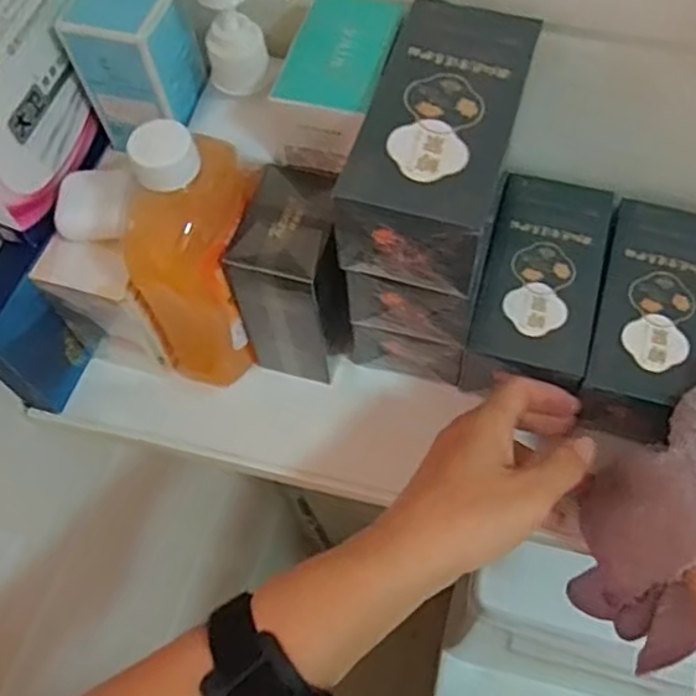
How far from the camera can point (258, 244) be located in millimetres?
372

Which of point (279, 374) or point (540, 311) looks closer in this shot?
point (540, 311)

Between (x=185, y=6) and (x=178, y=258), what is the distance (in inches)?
5.42

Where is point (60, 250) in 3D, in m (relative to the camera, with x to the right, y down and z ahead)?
(-0.157, -0.053, 0.411)

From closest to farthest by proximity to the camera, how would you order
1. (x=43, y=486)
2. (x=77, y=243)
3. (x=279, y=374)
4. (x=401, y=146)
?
1. (x=401, y=146)
2. (x=77, y=243)
3. (x=279, y=374)
4. (x=43, y=486)

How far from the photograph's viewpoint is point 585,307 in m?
0.41

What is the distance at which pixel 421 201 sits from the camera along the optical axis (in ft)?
1.03

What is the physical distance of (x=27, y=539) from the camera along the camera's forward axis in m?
0.53

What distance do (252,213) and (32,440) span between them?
0.26 meters

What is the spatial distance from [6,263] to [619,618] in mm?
405

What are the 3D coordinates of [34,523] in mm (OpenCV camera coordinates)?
(-224, 125, 537)

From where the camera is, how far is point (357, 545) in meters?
0.33

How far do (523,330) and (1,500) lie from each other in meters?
0.37

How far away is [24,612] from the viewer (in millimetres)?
547

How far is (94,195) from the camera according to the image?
407 mm

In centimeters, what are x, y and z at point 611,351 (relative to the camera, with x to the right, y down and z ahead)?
(14.7, 0.2, 40.3)

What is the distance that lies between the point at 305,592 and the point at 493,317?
0.19m

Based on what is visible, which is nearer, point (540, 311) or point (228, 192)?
point (228, 192)

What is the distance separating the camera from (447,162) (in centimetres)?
32.3

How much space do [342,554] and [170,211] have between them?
180 mm

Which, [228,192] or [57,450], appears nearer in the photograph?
[228,192]

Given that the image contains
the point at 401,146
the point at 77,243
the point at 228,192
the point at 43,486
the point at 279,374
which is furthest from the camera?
the point at 43,486

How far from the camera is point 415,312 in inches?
15.22
